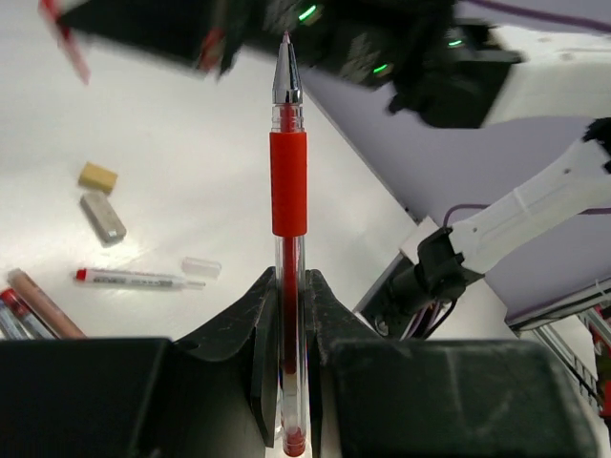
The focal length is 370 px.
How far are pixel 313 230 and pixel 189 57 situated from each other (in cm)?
37.1

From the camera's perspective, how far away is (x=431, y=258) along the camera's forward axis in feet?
1.698

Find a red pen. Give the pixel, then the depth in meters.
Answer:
(287, 172), 0.101 meters

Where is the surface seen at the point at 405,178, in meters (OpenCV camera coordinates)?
(0.217, -0.124, 0.836)

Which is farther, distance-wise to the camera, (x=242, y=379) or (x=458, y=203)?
(x=458, y=203)

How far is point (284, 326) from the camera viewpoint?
0.383 ft

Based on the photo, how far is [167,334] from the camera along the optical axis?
358 mm

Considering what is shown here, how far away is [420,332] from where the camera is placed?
1.923 feet

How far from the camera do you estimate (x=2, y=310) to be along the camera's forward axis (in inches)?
11.26

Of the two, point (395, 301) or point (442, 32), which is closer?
point (442, 32)

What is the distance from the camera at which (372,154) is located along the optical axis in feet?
2.802

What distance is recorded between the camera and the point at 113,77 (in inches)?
19.39

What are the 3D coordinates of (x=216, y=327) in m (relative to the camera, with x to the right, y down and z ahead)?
(-0.021, 0.022, 0.086)

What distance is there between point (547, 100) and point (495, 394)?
0.323 meters

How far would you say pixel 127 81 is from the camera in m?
0.504

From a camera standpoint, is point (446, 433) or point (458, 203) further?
point (458, 203)

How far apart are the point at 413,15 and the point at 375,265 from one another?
1.440 ft

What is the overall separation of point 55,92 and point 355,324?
49.2 centimetres
